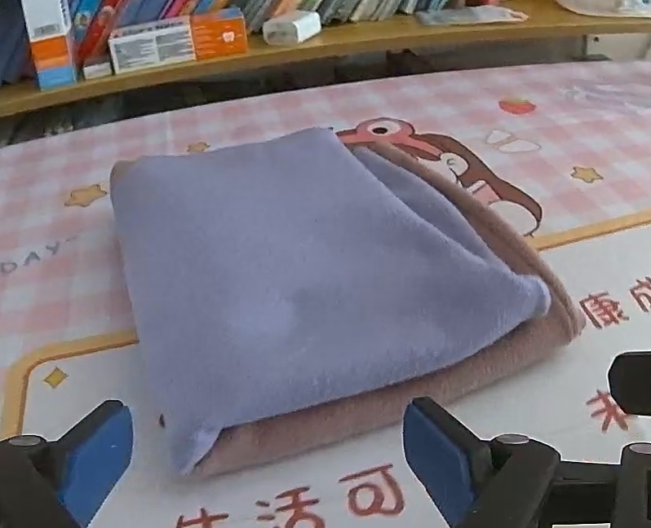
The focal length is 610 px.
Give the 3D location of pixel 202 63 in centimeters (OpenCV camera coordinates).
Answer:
(-12.5, -20.9, 60.2)

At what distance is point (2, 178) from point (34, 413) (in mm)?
316

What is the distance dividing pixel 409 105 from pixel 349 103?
58 millimetres

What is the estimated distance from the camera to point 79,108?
0.693 m

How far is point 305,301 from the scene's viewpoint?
0.897 ft

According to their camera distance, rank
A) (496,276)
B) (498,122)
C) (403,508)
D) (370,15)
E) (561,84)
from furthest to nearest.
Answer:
(370,15) > (561,84) > (498,122) > (496,276) > (403,508)

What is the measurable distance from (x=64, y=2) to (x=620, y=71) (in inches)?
24.61

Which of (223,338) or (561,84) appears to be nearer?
(223,338)

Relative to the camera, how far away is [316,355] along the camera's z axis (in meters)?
0.249

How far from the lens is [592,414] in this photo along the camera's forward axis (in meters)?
0.265

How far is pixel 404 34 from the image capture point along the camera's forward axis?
637 millimetres

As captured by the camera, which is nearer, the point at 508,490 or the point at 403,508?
the point at 508,490

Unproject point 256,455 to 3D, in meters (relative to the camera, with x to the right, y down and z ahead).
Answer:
(-0.028, 0.080, 0.246)

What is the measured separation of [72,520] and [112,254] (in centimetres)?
34.7

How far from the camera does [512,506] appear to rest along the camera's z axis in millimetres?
78

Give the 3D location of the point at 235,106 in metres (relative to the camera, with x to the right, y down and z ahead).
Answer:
(-0.088, -0.157, 0.587)

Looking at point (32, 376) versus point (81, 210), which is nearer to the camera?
point (32, 376)

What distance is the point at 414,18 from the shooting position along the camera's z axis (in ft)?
2.235

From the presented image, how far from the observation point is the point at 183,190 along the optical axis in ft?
1.161

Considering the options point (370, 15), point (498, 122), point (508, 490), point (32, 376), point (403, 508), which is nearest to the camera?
point (508, 490)

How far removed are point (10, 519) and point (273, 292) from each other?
0.691ft

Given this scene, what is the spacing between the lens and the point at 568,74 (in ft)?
2.035

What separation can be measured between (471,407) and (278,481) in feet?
0.313
